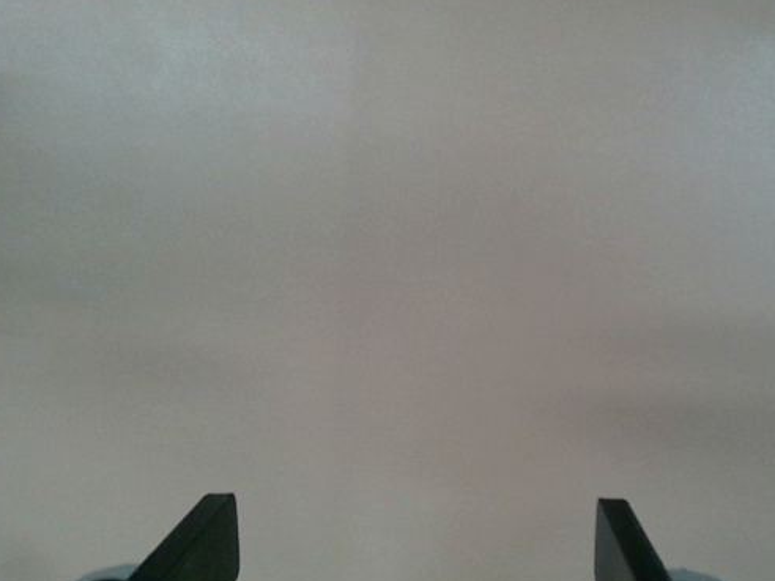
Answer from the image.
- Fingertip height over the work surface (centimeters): 43
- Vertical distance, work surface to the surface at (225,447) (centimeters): 0
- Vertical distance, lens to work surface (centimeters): 57
